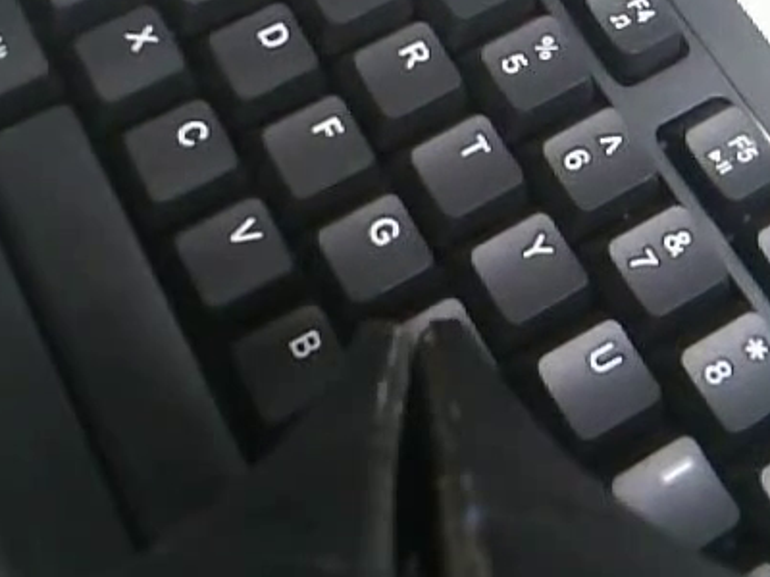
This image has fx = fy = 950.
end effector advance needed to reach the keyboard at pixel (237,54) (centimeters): 5
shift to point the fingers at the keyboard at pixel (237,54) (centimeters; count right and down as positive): -3, -4
